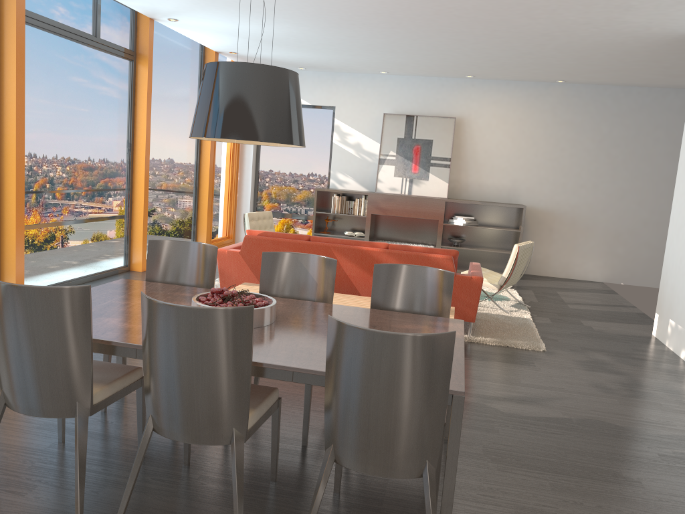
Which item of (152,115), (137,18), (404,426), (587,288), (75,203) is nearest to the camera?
(404,426)

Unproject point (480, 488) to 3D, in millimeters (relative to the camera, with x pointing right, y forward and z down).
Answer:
(683, 2934, 1172)

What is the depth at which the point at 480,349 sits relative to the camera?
5361mm

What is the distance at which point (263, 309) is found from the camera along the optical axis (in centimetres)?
291

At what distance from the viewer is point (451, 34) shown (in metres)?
6.87

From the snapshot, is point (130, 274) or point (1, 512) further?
point (130, 274)

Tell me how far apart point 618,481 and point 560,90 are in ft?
25.4

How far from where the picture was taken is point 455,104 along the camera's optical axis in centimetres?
990

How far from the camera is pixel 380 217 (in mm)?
9698

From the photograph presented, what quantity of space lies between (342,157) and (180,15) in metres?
4.07

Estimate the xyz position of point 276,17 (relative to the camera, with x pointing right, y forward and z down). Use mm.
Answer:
(-748, 6730, -2654)

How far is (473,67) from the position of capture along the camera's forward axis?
8826mm

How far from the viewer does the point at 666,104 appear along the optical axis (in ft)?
30.4

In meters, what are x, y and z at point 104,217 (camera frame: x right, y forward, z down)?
(-2.83, 7.06, -0.41)

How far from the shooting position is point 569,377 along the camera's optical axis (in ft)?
15.6

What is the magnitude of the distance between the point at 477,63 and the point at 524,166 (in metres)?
2.12

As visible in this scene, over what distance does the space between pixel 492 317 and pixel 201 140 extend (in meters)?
5.40

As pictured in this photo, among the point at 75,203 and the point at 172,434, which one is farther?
the point at 75,203

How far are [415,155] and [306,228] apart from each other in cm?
237

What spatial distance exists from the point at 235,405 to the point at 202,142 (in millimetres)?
7587

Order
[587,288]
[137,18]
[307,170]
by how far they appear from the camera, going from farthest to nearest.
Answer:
[307,170] > [587,288] > [137,18]

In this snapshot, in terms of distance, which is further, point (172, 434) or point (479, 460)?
point (479, 460)

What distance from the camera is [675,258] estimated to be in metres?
5.99
